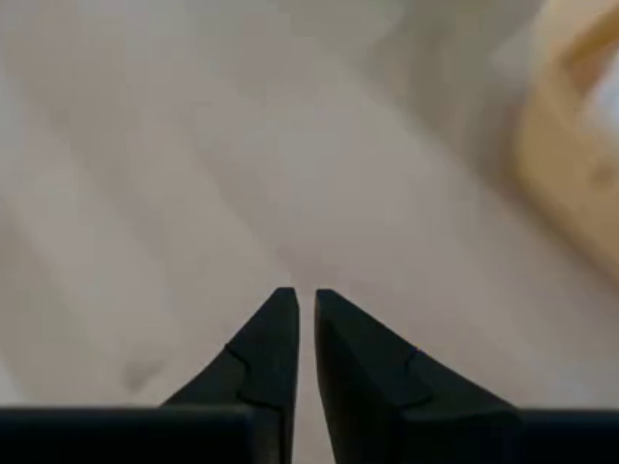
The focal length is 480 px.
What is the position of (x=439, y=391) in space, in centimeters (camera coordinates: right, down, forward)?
(1.7, 2.1, 6.5)

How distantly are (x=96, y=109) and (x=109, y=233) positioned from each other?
0.250 feet

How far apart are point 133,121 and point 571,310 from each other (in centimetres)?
23.2

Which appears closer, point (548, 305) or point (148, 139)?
point (548, 305)

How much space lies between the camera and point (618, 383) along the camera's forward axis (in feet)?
0.650

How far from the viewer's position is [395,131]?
0.237 metres

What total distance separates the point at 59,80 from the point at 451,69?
222 millimetres

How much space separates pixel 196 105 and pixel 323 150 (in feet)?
0.248

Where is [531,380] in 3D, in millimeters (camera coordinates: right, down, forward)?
(89, 60, 202)

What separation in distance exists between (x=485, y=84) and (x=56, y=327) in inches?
9.64

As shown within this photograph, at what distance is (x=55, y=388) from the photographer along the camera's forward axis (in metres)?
0.226

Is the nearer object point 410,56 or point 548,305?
point 548,305

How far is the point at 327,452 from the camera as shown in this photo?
0.204 metres

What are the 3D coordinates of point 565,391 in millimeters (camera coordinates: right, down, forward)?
(101, 63, 199)

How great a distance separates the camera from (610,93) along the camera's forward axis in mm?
185

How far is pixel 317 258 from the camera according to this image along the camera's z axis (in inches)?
8.90

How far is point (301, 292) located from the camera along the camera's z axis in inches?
8.78

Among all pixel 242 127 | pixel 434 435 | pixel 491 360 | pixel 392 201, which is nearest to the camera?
pixel 434 435

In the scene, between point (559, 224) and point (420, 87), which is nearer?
point (559, 224)

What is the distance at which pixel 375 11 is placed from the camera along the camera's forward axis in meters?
0.256

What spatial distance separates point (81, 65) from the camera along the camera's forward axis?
0.898ft

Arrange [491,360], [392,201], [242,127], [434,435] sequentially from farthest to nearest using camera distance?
[242,127] > [392,201] > [491,360] > [434,435]
